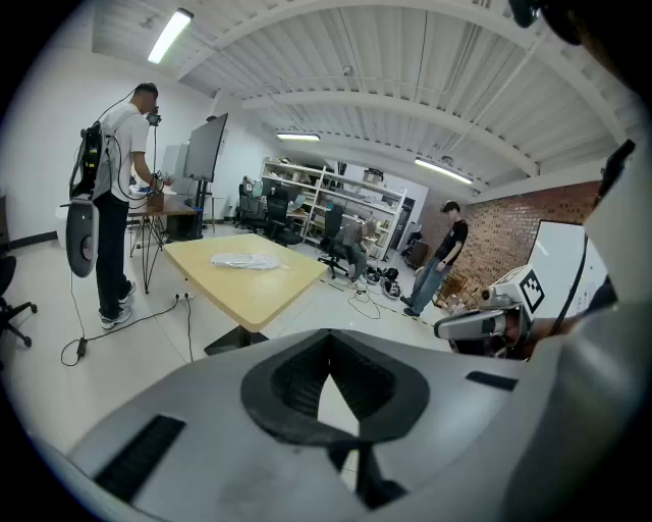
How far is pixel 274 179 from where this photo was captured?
4096 mm

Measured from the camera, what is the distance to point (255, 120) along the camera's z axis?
290.7 cm

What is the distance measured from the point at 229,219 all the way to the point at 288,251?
3636 mm

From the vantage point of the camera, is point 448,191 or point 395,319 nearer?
point 395,319

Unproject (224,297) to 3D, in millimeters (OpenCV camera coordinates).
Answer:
(-302, 122, 394)

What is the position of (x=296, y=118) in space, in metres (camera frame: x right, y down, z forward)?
(-0.722, -3.235, 2.878)

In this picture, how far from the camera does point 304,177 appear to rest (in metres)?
4.20

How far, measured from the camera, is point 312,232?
4113 millimetres

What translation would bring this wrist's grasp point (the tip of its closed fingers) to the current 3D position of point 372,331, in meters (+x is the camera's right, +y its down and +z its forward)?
(0.498, 0.809, 1.488)

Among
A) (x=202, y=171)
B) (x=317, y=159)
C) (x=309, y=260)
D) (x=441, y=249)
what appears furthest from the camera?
(x=317, y=159)

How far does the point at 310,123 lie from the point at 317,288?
3.79 m

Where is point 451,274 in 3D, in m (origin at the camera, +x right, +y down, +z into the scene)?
(2.651, 0.407, 2.749)

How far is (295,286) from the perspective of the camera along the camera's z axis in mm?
585

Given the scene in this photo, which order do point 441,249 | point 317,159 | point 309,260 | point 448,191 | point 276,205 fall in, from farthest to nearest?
1. point 317,159
2. point 448,191
3. point 276,205
4. point 441,249
5. point 309,260

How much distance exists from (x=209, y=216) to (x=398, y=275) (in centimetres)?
497.1

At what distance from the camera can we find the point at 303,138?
302.0 centimetres

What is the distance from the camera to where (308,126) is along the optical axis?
10.590 feet

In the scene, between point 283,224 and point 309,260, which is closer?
point 309,260

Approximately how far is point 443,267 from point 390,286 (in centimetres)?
111.2

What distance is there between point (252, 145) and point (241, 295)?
4.41 metres

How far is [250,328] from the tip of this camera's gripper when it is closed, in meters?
0.36

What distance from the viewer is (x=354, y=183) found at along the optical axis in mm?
3477

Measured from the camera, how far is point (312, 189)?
12.543 feet

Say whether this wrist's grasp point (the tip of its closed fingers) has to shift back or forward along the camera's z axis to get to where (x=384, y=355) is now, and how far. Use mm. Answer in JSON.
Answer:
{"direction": "back", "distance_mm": 42}

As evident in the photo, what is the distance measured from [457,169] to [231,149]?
5159mm

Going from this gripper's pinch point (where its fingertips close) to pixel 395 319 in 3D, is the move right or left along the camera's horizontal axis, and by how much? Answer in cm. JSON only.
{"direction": "right", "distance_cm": 93.7}

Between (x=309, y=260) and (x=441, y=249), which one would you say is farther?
(x=441, y=249)
